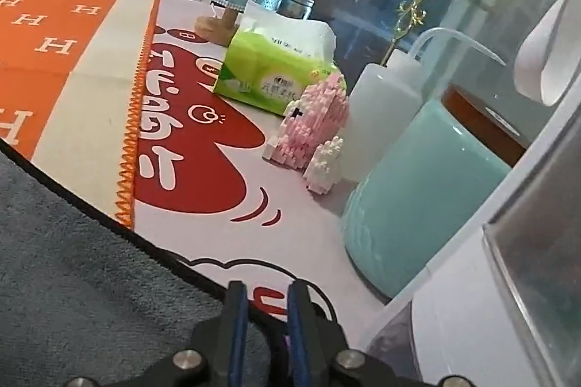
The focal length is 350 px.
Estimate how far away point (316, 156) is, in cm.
27.2
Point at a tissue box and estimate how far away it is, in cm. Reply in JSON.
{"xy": [262, 74], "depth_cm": 35.0}
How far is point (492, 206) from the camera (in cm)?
10.0
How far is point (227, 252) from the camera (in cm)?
21.4
